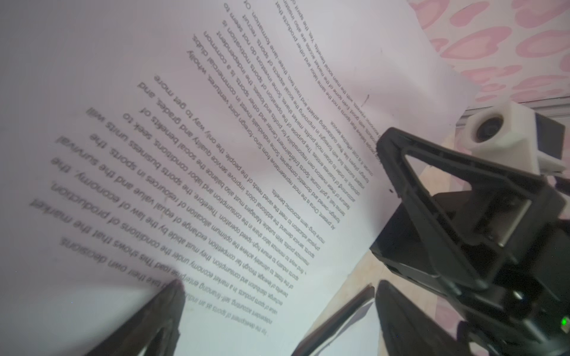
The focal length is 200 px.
What's the range from the camera to the top sheet at <216, 138> (millimeters)? A rough figure will do.
=> About 105 mm.
Please tell me whether the spot at pixel <249, 286> or the spot at pixel <336, 29> is farther from the camera.
=> The spot at pixel <336, 29>.
What's the camera depth reading for the spot at pixel <458, 17> (millimeters)? A rough figure will do.
=> About 259 mm.
What's the depth to the spot at pixel <309, 314> (millimeters)? A rough figure will do.
=> About 158 mm.
What is the depth value of the spot at pixel <312, 45> (millimeters)? A rough figure will do.
=> About 142 mm.
